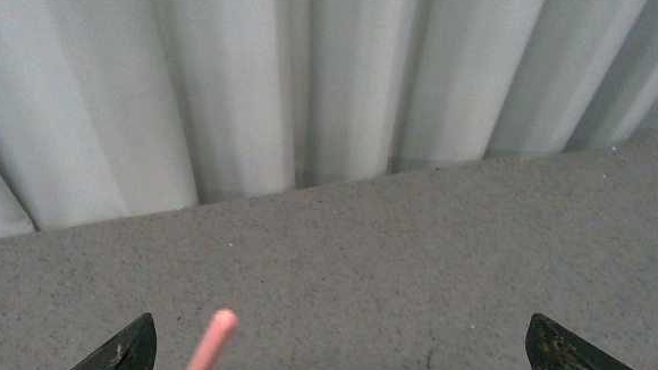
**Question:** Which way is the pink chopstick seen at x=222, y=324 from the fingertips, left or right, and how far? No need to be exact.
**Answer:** 32 mm to the left

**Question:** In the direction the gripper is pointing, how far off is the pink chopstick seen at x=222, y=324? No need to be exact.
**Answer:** 39 mm

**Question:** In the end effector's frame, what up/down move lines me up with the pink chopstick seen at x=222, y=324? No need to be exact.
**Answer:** 35 mm down

